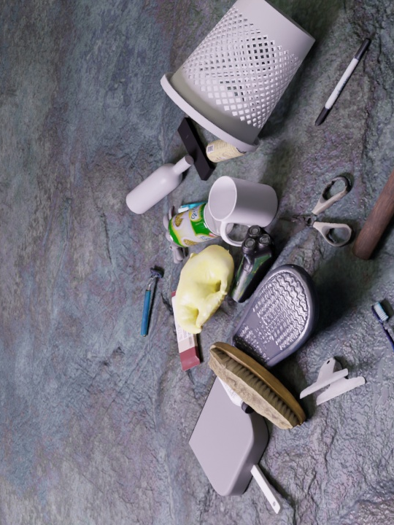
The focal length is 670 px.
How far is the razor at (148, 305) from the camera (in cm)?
137.7
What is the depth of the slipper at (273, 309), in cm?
103.8
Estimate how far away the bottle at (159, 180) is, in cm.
134.8
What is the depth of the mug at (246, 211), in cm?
111.8
